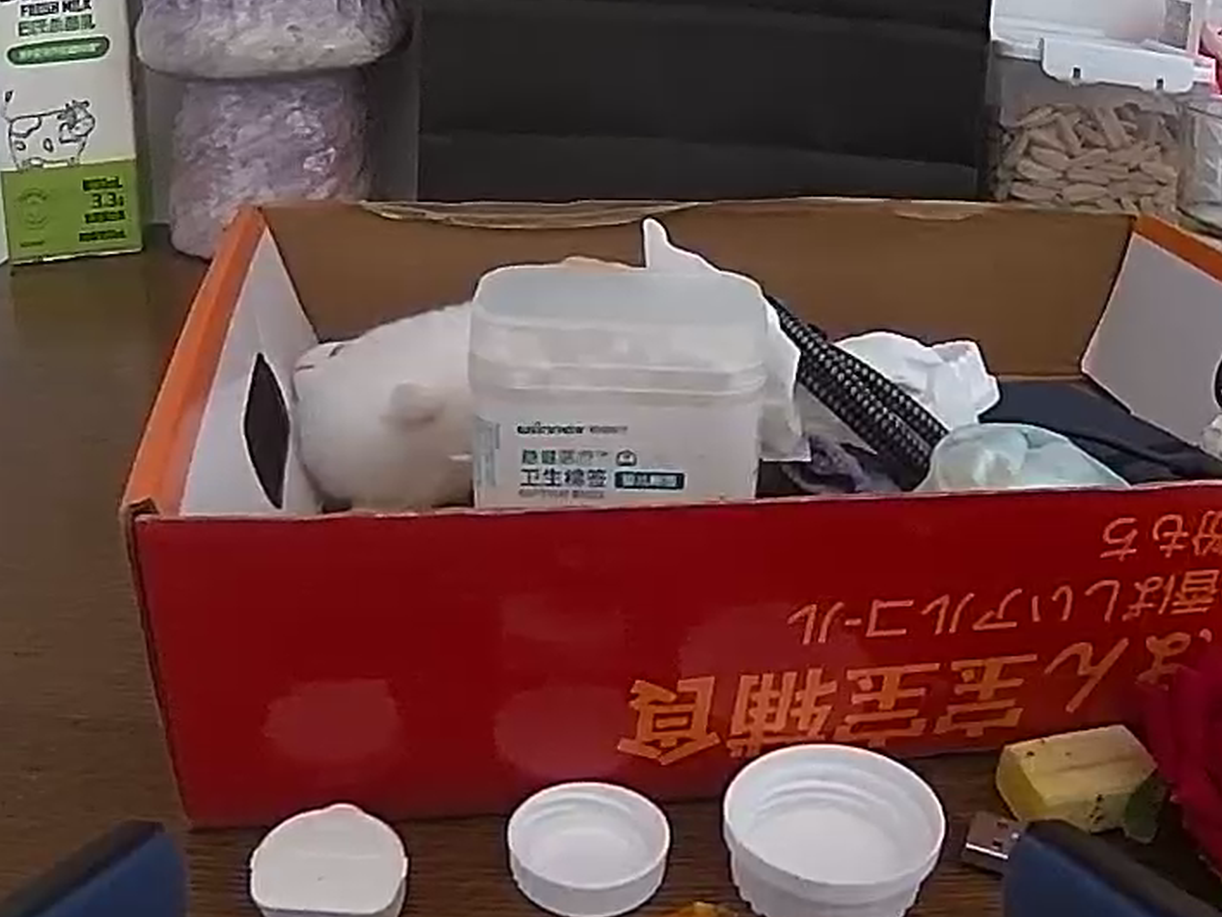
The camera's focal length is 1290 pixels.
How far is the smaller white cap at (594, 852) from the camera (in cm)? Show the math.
Actual size ≈ 3.0 cm
Endpoints: (508, 852), (668, 852)
Apparent size = 668 − 508 = 160 px
Distance = focal length × actual size / apparent size = 1290 × 3.0 / 160 = 24.2 cm
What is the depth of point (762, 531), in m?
0.226
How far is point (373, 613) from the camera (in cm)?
22.4
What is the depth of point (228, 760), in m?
0.236
